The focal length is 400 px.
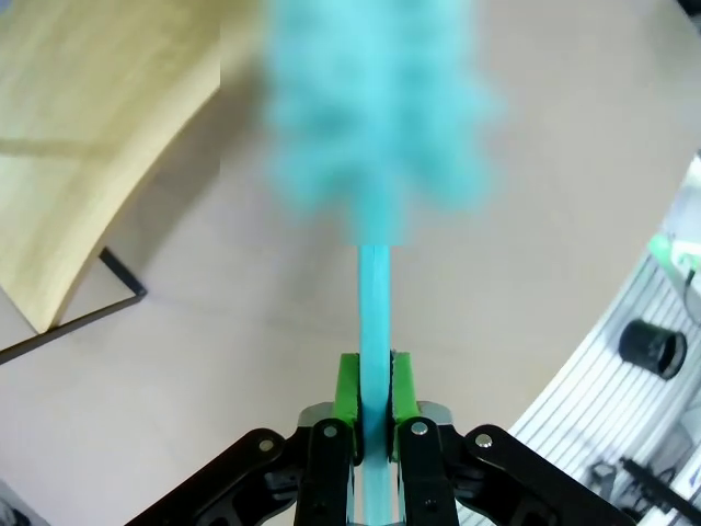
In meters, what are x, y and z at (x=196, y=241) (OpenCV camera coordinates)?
(-0.140, -0.025, 0.341)

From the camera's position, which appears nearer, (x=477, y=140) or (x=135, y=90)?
(x=135, y=90)

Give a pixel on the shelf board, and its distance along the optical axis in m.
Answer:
(98, 132), 0.173 m

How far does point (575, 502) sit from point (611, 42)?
509mm

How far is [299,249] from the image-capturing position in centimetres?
35.0

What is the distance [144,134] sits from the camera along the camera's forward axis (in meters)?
0.176

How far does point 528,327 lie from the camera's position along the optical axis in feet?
1.240

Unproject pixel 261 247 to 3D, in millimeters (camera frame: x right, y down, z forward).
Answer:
(-80, -19, 346)

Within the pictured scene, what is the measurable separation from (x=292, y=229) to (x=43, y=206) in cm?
21.2

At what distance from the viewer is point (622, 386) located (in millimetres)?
562

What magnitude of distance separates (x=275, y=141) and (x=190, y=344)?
0.203 m

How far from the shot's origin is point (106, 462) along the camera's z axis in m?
0.356

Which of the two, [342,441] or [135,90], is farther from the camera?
[135,90]

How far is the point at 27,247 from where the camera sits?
175 millimetres

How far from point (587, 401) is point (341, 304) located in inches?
19.15

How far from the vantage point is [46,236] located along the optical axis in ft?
0.576

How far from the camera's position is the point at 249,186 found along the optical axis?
34.0cm

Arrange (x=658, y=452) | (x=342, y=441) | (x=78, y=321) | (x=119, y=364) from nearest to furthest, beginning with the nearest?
1. (x=342, y=441)
2. (x=78, y=321)
3. (x=119, y=364)
4. (x=658, y=452)
